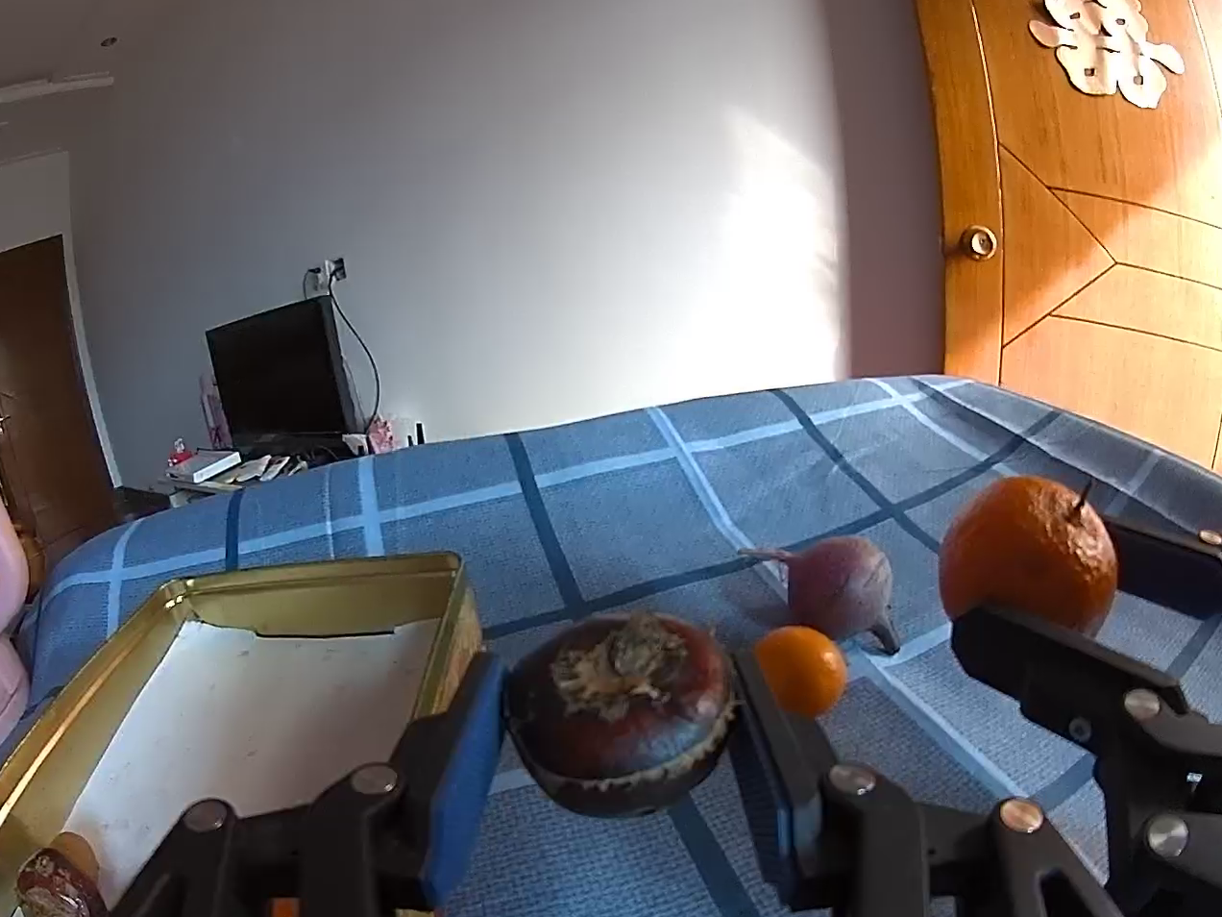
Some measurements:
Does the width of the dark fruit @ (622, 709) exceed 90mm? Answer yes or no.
no
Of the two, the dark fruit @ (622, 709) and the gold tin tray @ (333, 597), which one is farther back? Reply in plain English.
The gold tin tray lies farther out.
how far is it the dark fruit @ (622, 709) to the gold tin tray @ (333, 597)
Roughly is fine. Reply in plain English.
My estimate is 240mm.
